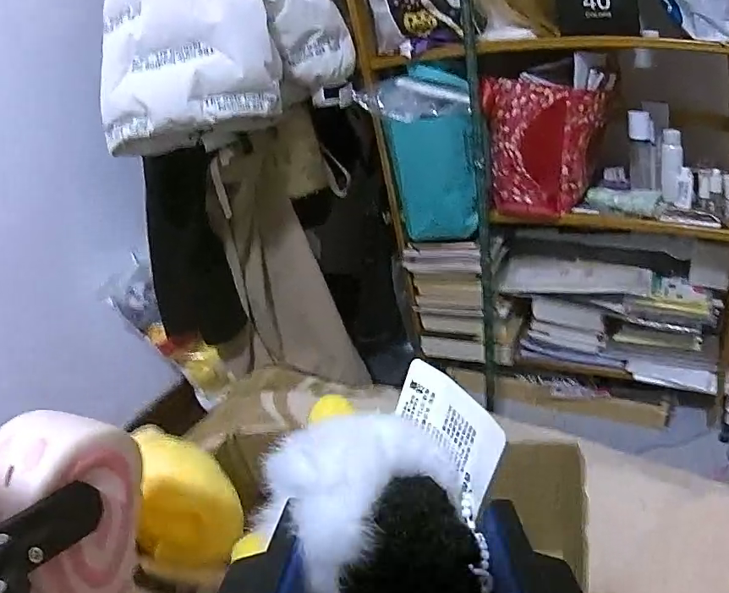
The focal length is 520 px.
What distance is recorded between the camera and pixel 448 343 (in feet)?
3.70

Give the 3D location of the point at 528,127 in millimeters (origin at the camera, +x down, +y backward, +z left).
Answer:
(-299, -839, -275)

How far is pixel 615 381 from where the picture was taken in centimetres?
100.4

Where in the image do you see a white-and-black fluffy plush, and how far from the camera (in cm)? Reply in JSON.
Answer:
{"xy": [393, 539], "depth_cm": 8.8}

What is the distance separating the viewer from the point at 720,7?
0.58m

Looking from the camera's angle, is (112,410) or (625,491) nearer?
(625,491)

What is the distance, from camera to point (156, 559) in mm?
229

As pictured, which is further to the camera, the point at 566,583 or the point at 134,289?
the point at 134,289

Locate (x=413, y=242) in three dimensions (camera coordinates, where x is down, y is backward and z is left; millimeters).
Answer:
(-109, -1042, -98)

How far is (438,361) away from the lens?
1195 mm

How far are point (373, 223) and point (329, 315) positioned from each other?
23.1 cm

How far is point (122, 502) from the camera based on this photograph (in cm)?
16.7

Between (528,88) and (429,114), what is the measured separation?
0.17 meters

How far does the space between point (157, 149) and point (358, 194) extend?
0.49 meters

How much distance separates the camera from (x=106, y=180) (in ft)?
3.65

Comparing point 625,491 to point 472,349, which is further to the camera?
point 472,349

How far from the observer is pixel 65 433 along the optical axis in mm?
156

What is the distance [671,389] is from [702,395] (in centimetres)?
7.0
